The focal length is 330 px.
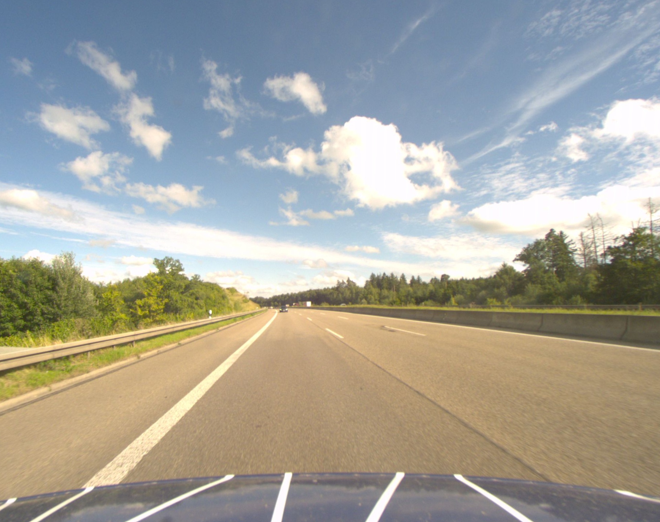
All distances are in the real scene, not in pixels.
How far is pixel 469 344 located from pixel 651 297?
8238 centimetres

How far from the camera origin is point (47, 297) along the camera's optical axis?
110 ft

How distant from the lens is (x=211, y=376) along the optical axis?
24.0 feet

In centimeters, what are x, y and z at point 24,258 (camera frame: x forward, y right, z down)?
(3431, -3524, -44)

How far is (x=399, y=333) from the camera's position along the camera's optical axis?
53.2 feet

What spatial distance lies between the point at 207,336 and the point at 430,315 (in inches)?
658

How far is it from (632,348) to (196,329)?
1916cm

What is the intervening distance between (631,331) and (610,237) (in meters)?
89.3

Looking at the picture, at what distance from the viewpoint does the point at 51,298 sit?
3384 cm

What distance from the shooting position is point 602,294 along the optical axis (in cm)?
7562

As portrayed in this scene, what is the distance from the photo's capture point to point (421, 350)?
10724 mm

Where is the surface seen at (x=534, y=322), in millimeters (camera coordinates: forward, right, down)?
(15642, 8872, 2841)

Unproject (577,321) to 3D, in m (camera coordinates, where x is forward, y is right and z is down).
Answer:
(13.56, 9.15, 2.37)

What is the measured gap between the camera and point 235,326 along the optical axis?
1003 inches

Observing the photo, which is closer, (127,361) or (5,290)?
(127,361)

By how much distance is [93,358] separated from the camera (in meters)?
8.23

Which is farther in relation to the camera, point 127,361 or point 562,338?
point 562,338

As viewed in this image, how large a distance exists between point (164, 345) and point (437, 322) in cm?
1710

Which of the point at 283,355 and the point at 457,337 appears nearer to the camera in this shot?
the point at 283,355

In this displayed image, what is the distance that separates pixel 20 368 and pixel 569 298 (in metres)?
94.6

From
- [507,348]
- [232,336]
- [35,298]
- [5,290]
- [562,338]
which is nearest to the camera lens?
[507,348]

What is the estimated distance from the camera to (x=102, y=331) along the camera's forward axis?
33220 mm

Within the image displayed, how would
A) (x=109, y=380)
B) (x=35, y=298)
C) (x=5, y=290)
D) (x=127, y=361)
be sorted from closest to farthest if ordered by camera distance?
(x=109, y=380) < (x=127, y=361) < (x=35, y=298) < (x=5, y=290)
